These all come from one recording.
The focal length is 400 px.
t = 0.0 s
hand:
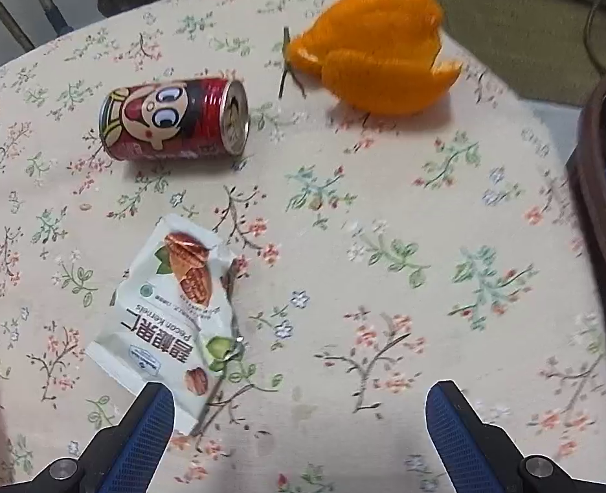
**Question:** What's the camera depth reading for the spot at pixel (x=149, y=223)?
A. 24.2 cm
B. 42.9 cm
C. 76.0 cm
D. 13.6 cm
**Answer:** A.

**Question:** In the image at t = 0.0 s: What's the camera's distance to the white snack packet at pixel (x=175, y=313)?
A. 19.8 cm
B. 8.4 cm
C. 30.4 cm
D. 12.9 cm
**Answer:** A.

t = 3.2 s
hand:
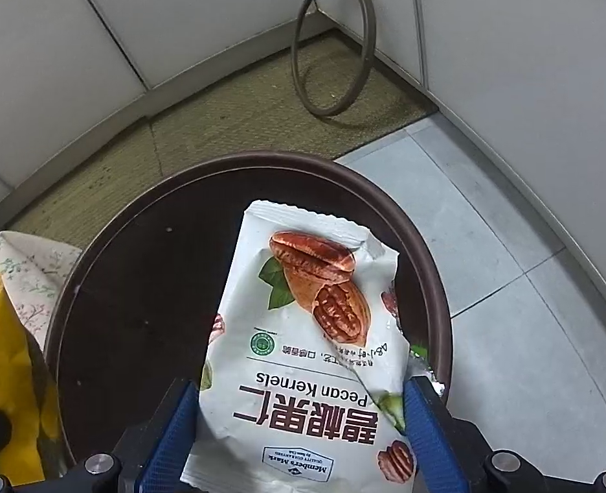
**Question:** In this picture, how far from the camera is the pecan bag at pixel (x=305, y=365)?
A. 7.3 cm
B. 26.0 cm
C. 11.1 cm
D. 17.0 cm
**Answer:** C.

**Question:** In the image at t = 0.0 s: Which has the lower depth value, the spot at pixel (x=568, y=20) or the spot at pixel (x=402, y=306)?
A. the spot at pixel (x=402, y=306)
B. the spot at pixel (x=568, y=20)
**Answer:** A.

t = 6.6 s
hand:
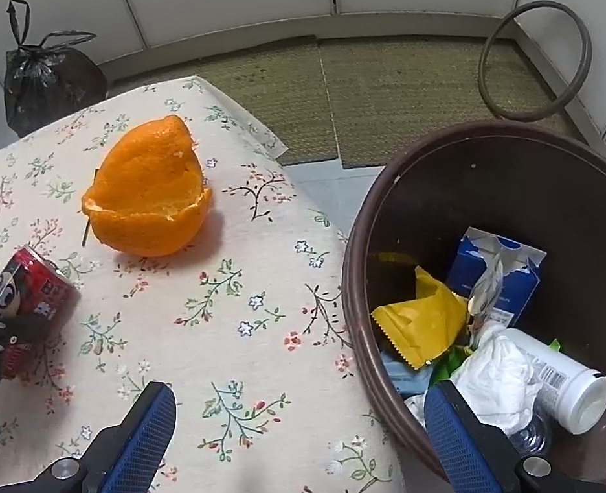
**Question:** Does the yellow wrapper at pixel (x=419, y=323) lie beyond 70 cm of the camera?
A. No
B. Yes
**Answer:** A.

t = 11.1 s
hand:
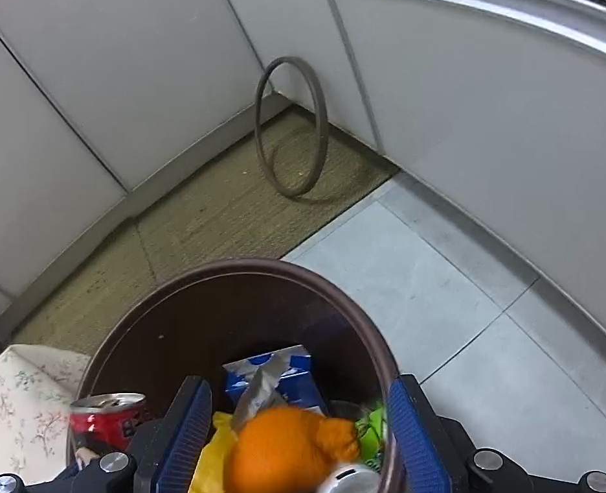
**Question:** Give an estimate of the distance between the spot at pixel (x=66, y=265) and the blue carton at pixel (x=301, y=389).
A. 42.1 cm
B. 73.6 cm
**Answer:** B.

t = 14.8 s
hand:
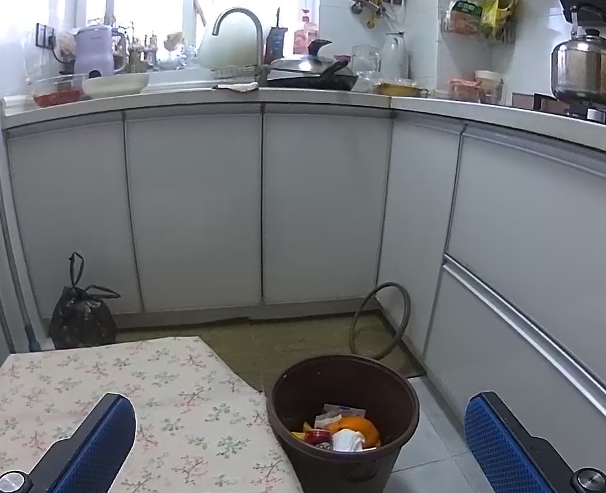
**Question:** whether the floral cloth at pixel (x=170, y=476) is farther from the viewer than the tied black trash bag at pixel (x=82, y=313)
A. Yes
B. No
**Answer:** B.

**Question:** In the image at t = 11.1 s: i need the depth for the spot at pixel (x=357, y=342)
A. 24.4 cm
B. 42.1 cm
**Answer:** A.

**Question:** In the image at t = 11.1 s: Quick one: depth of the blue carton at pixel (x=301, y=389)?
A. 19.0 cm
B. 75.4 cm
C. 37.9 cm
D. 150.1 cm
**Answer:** C.

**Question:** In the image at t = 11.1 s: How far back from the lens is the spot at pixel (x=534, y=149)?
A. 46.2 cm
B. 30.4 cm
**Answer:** B.

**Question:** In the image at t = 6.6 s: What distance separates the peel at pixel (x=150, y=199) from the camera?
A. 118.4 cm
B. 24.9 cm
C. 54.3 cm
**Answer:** B.

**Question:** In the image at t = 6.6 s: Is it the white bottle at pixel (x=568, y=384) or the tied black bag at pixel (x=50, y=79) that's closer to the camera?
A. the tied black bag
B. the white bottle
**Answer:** B.

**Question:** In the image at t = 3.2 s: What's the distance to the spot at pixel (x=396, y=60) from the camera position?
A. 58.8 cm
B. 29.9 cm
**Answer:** A.

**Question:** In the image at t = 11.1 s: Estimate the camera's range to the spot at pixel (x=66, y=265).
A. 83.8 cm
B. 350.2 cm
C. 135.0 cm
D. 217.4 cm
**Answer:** A.

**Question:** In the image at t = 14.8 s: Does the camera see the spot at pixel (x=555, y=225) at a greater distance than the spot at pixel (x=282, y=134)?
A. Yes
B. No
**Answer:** B.

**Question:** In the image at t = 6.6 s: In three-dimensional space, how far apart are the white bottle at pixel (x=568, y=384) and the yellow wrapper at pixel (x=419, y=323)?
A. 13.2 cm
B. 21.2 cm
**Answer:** A.

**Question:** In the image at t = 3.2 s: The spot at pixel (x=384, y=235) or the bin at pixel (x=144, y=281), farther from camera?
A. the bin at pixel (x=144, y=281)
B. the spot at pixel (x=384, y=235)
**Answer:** A.

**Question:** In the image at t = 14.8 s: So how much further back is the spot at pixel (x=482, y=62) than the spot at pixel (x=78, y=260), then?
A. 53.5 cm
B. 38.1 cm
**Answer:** B.

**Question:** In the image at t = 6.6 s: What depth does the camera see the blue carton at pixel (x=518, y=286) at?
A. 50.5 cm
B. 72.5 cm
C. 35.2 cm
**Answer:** C.

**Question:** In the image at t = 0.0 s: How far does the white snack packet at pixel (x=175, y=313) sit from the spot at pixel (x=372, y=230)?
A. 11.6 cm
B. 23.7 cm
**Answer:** A.

